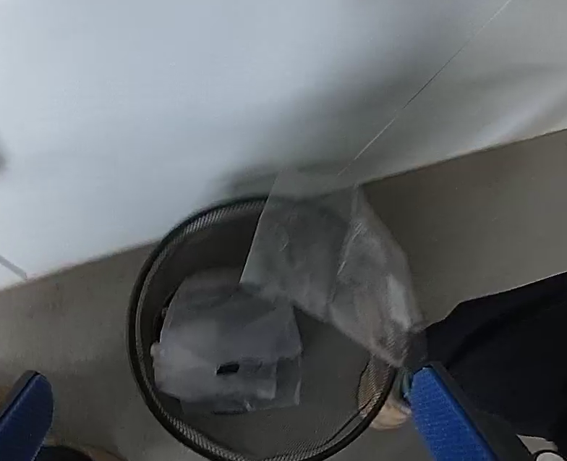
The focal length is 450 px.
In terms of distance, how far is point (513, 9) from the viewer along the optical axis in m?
0.27

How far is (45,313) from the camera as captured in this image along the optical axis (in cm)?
56.4

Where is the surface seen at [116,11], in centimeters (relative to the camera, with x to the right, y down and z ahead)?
(-6.4, -8.8, 15.4)

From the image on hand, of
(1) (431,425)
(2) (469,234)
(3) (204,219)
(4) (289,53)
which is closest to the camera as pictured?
(1) (431,425)

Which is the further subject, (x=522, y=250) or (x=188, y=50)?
(x=522, y=250)

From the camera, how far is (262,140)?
1.197ft

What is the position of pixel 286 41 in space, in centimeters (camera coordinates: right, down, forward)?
(0.4, -10.4, 23.1)

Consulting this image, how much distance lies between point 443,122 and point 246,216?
10.31 inches

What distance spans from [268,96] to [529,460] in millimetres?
266

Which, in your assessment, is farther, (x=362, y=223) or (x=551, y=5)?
(x=362, y=223)

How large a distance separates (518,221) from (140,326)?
0.83 m

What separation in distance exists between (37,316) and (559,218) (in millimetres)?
1113

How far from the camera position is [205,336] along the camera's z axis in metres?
0.44

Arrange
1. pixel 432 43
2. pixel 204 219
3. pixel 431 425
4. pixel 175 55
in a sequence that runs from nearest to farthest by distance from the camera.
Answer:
pixel 431 425 → pixel 175 55 → pixel 432 43 → pixel 204 219

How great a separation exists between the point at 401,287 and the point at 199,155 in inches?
8.63

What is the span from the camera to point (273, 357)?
45.7 cm

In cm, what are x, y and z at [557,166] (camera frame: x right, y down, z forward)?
(71.3, -16.5, 99.0)

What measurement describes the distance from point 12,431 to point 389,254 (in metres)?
0.38

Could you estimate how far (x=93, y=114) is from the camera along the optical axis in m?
0.22

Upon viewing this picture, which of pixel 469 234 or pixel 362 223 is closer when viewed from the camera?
pixel 362 223

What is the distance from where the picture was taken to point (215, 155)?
0.36 meters

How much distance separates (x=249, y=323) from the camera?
459mm

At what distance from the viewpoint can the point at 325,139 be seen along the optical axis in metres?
0.42
